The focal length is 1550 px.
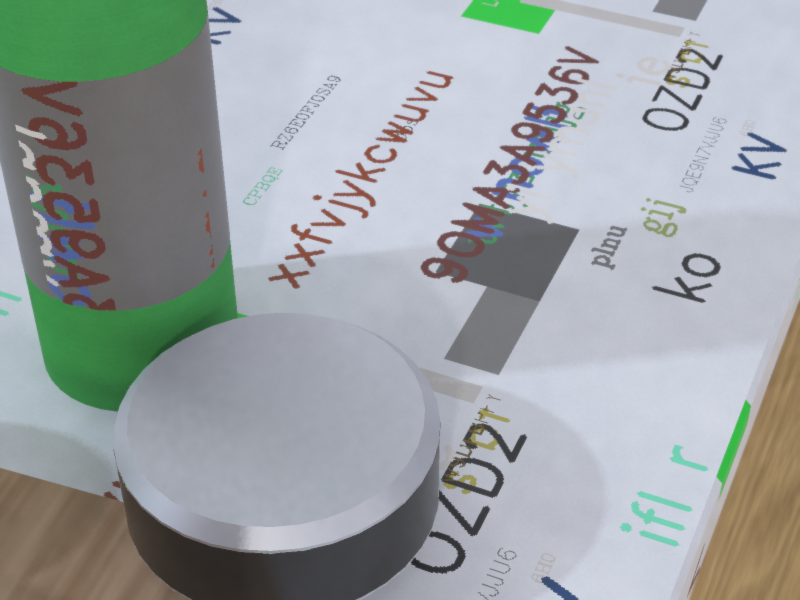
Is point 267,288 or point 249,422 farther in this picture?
point 267,288

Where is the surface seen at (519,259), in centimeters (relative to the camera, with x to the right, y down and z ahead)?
(3.9, -1.3, 50.5)

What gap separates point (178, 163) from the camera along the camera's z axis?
40.5 centimetres

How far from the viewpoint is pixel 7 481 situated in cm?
43.1

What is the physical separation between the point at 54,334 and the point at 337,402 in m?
0.093

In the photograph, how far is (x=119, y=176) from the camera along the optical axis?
0.398 m

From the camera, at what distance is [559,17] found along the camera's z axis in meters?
0.616

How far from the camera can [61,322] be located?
437 millimetres

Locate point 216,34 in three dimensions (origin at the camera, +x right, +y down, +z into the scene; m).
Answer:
(-0.072, -0.104, 0.608)

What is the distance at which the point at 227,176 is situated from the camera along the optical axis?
53.9 cm

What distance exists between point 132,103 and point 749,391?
0.200 meters

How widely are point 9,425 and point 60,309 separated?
42mm

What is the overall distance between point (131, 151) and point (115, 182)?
1.0 centimetres

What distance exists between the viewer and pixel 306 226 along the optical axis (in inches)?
20.40

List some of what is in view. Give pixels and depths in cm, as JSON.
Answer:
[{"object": "can", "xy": [279, 460], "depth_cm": 38.9}]

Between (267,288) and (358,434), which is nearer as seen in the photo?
(358,434)

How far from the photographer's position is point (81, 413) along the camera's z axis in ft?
1.488
